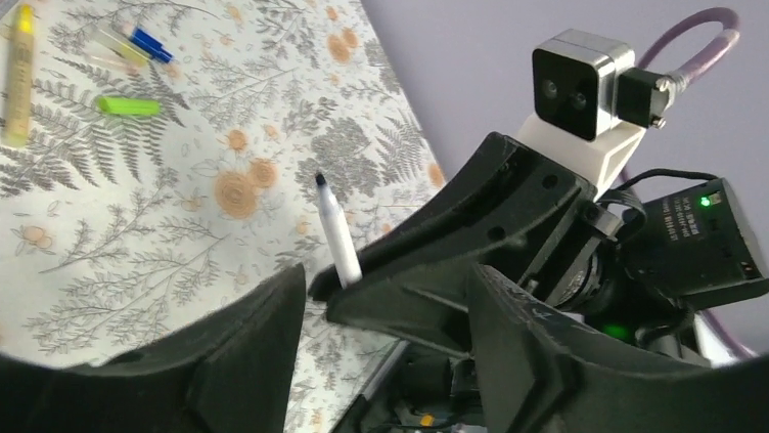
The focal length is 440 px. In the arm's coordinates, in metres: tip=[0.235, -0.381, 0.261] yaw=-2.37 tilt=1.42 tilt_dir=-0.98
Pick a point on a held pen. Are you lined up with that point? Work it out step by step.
Held pen: pixel (336, 237)
Where the gripper would land if lowered vertically: (108, 353)
Gap right in the image ≈ -0.003 m
Gap up in the image ≈ 0.020 m
Image right, in the arm's axes = (cos(yaw), sin(yaw)) = (cos(-2.37), sin(-2.37)) = (-0.717, -0.697)
Image up, in the arm's axes = (-sin(yaw), cos(yaw)) = (0.697, -0.717)
Move = gap right × image right + gap up × image up = -0.003 × (-0.717, -0.697) + 0.020 × (0.697, -0.717) = (0.016, -0.012) m
Goal = tip + move = (0.235, -0.381) + (0.016, -0.012) = (0.251, -0.393) m
Length of the move = √(0.016² + (-0.012)²) = 0.02000 m
Lined up (within 0.02 m)? 0.02000 ≥ 0.02, so no
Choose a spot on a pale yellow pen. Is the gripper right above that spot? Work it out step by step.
Pale yellow pen: pixel (19, 72)
Where the gripper would land if lowered vertically: (108, 353)
Gap right in the image ≈ -0.103 m
Gap up in the image ≈ 0.163 m
Image right, in the arm's axes = (cos(yaw), sin(yaw)) = (cos(-2.37), sin(-2.37)) = (-0.717, -0.697)
Image up, in the arm's axes = (-sin(yaw), cos(yaw)) = (0.697, -0.717)
Move = gap right × image right + gap up × image up = -0.103 × (-0.717, -0.697) + 0.163 × (0.697, -0.717) = (0.187, -0.045) m
Goal = tip + move = (0.235, -0.381) + (0.187, -0.045) = (0.422, -0.426) m
Length of the move = √(0.187² + (-0.045)²) = 0.192 m
Lined up (within 0.02 m)? 0.192 ≥ 0.02, so no
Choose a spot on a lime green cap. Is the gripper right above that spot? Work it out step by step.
Lime green cap: pixel (129, 104)
Where the gripper would land if lowered vertically: (108, 353)
Gap right in the image ≈ -0.039 m (measured parallel to the ground, though from here the point appears right of the landing spot)
Gap up in the image ≈ 0.178 m
Image right, in the arm's axes = (cos(yaw), sin(yaw)) = (cos(-2.37), sin(-2.37)) = (-0.717, -0.697)
Image up, in the arm's axes = (-sin(yaw), cos(yaw)) = (0.697, -0.717)
Move = gap right × image right + gap up × image up = -0.039 × (-0.717, -0.697) + 0.178 × (0.697, -0.717) = (0.152, -0.100) m
Goal = tip + move = (0.235, -0.381) + (0.152, -0.100) = (0.387, -0.481) m
Length of the move = √(0.152² + (-0.100)²) = 0.182 m
Lined up (within 0.02 m)? 0.182 ≥ 0.02, so no
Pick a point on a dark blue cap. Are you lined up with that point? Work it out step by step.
Dark blue cap: pixel (150, 44)
Where the gripper would land if lowered vertically: (108, 353)
Gap right in the image ≈ -0.039 m (measured parallel to the ground, though from here the point appears right of the landing spot)
Gap up in the image ≈ 0.241 m
Image right, in the arm's axes = (cos(yaw), sin(yaw)) = (cos(-2.37), sin(-2.37)) = (-0.717, -0.697)
Image up, in the arm's axes = (-sin(yaw), cos(yaw)) = (0.697, -0.717)
Move = gap right × image right + gap up × image up = -0.039 × (-0.717, -0.697) + 0.241 × (0.697, -0.717) = (0.196, -0.146) m
Goal = tip + move = (0.235, -0.381) + (0.196, -0.146) = (0.431, -0.527) m
Length of the move = √(0.196² + (-0.146)²) = 0.244 m
Lined up (within 0.02 m)? 0.244 ≥ 0.02, so no
